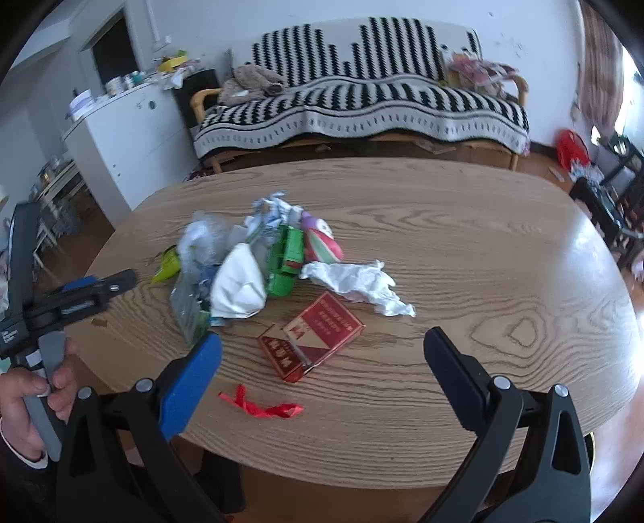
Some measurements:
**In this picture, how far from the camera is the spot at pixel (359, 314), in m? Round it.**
0.26 m

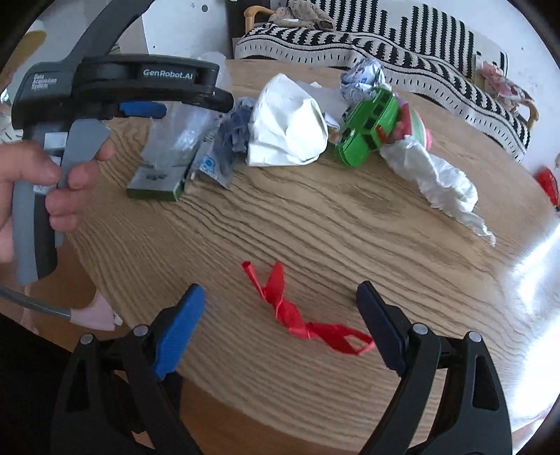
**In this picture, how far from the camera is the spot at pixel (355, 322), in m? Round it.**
0.11 m

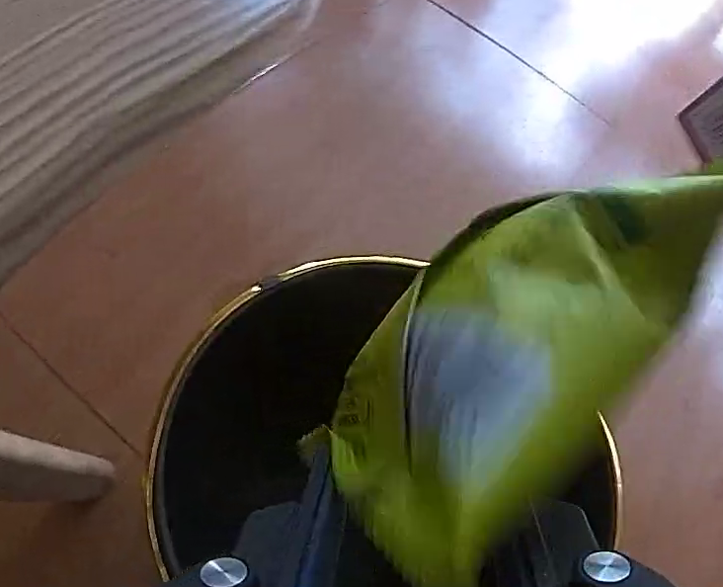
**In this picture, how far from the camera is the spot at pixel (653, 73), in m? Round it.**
1.06 m

